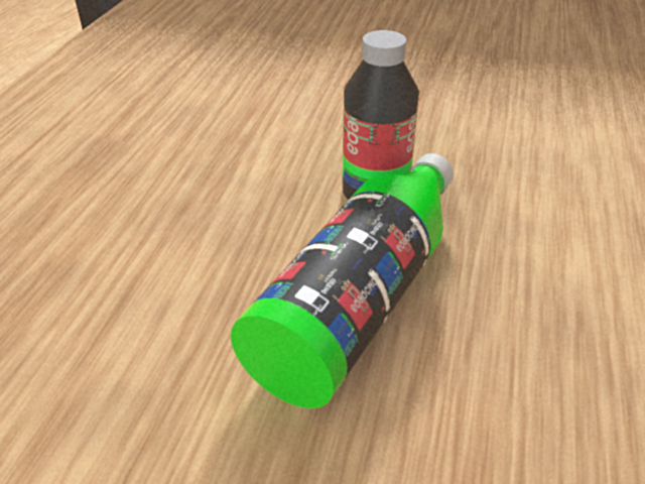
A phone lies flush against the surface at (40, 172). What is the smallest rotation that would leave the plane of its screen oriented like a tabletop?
0 deg.
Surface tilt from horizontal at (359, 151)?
90 deg.
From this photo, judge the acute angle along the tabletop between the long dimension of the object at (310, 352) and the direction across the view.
60 deg.
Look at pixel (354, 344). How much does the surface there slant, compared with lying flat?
75 deg.
